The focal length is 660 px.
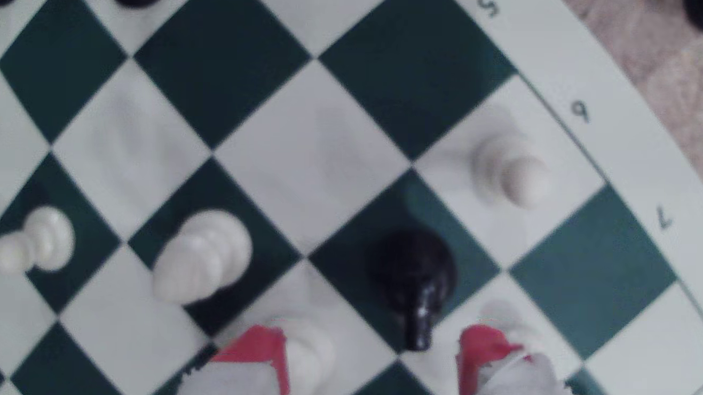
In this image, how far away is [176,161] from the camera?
18.0 centimetres

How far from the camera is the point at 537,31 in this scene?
16.7 centimetres

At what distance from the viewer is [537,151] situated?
16.8cm

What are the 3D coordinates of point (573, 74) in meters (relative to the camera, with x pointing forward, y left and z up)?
(0.168, -0.059, 0.034)

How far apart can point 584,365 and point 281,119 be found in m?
0.11

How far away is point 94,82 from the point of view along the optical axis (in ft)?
0.59

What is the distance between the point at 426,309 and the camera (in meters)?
0.15

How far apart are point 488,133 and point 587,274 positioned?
4.9 cm

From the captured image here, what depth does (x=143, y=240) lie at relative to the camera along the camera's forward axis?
184 mm

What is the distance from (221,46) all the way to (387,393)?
0.357 feet

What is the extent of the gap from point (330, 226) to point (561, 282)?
0.07m

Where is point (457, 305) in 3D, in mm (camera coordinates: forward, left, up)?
(178, -29, -30)

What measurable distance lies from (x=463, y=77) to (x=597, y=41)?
1.54 inches

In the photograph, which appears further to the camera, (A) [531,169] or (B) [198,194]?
(B) [198,194]

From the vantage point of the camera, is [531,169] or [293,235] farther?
[293,235]

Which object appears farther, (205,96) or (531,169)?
(205,96)

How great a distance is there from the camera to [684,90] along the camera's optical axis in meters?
0.17

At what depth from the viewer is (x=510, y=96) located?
0.17 metres

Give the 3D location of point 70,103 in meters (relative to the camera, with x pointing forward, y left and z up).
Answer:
(0.181, 0.087, 0.029)

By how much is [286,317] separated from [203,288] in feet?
0.11

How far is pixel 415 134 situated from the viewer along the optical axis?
17.4 cm
